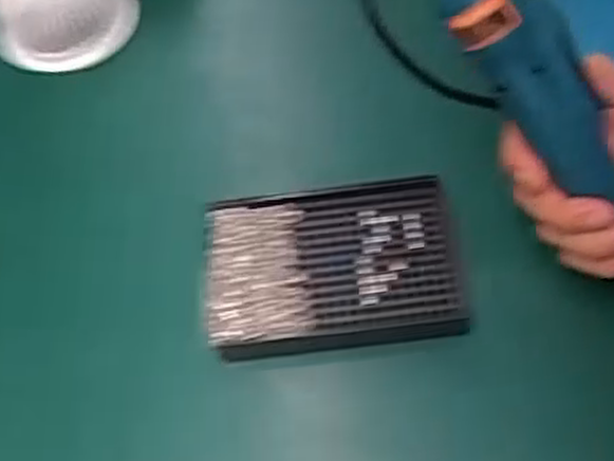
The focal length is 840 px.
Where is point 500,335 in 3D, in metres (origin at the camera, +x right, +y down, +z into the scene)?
(0.103, 0.056, 0.450)

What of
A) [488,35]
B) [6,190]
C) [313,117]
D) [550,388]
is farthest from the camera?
[313,117]

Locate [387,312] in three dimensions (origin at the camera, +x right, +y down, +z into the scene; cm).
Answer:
(4.3, 4.4, 45.4)

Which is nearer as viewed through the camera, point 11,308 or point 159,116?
point 11,308

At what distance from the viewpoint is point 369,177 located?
55.2 centimetres

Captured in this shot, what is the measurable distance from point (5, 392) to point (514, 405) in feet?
0.936

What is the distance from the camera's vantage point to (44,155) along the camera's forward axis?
52.3 centimetres

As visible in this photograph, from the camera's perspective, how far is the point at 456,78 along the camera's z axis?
0.395 meters

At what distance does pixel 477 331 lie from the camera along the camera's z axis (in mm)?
452

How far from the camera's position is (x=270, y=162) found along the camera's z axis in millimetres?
554

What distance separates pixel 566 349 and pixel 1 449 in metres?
0.323

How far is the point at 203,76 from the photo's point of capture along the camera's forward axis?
56.2 centimetres

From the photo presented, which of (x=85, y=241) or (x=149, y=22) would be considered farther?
(x=149, y=22)

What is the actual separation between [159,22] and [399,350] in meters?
0.281

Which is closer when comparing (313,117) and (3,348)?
(3,348)

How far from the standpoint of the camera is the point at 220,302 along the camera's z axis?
45.0cm

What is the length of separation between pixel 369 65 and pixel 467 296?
0.624 ft

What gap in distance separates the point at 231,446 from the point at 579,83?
0.296 meters

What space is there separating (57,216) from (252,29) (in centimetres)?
18.6

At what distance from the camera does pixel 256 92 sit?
0.564 m

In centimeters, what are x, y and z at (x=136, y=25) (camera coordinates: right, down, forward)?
(-11.5, -13.8, 56.6)

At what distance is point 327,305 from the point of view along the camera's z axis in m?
0.453

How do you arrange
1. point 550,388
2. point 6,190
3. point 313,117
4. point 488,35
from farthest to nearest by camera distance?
1. point 313,117
2. point 6,190
3. point 550,388
4. point 488,35
